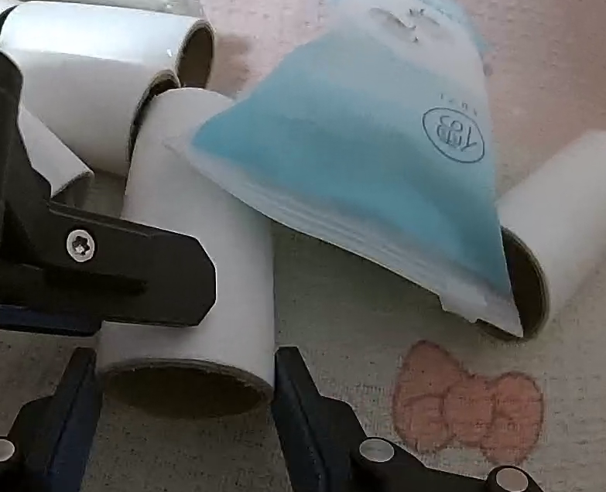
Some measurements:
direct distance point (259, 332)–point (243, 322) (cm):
0.5
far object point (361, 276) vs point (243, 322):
point (361, 276)
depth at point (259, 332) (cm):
10.8
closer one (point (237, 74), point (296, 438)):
point (296, 438)
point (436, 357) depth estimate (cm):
12.8
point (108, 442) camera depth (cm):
10.7
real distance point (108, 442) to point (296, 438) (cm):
5.1
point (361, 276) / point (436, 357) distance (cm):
3.3
